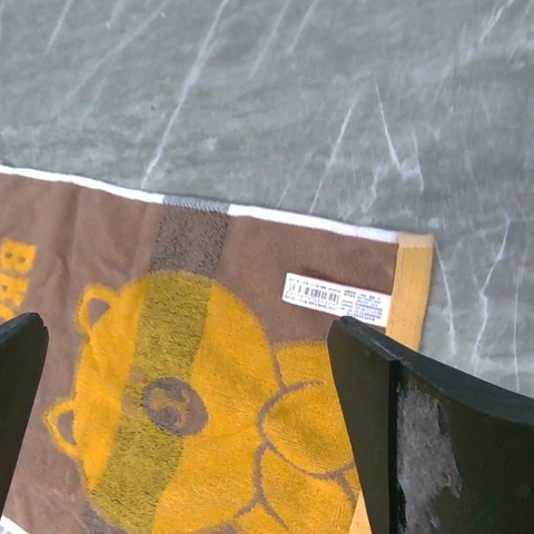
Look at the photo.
Query: gripper pushed 3 cm where it points... still short of the barcode label located at column 336, row 299? Answer yes or no.
Result: yes
Query: does the gripper need to shift right to line up with the barcode label located at column 336, row 299
Answer yes or no.
Result: yes
